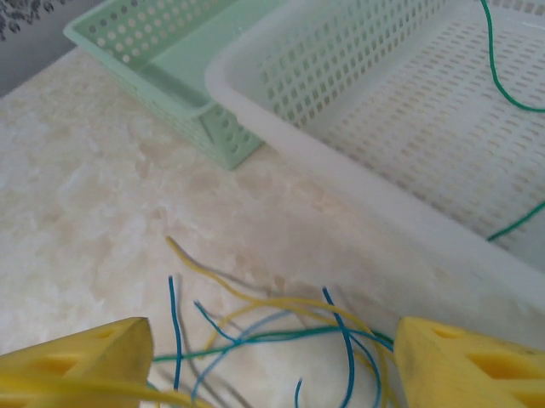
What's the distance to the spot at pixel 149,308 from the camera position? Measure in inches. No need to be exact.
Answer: The spot at pixel 149,308 sits about 10in away.
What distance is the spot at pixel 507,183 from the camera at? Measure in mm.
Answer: Around 247mm.
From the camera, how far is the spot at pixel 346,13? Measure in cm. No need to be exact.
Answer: Somewhere near 28cm.
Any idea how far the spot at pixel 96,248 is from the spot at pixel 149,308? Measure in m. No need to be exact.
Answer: The distance is about 0.08m.
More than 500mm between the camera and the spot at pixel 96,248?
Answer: no
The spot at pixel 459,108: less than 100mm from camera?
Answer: no
